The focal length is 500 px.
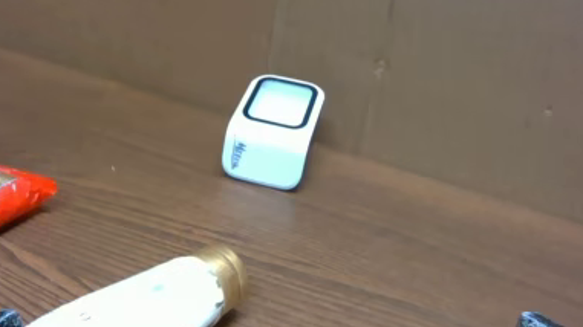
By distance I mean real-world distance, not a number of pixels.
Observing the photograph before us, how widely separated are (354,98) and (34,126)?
0.394 meters

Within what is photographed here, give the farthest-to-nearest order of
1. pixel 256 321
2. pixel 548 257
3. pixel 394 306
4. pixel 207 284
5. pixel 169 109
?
pixel 169 109 → pixel 548 257 → pixel 394 306 → pixel 256 321 → pixel 207 284

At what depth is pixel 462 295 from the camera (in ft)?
1.386

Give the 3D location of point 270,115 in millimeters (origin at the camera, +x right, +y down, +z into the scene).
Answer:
(-24, -52, 540)

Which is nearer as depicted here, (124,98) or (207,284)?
(207,284)

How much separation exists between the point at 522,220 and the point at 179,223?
0.373 meters

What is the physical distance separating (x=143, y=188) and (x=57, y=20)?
0.461 meters

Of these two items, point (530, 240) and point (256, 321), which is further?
point (530, 240)

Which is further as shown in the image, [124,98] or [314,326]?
[124,98]

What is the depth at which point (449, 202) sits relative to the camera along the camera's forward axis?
22.60 inches

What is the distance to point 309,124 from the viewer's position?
535 mm

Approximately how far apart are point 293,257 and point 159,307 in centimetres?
16.0

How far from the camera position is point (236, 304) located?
348 millimetres

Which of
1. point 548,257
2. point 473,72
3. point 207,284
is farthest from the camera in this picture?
point 473,72

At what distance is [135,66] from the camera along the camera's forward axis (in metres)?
0.756

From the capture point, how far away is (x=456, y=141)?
0.604 meters

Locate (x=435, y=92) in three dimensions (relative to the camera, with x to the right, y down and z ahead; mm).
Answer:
(169, -84, 594)

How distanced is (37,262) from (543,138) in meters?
0.524

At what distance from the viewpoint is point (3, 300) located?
0.331m

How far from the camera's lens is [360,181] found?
586 millimetres

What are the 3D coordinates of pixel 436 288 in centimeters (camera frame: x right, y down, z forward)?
(12.2, 10.5, 42.5)

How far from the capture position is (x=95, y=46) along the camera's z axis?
30.55 inches

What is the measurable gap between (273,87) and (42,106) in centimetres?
31.2
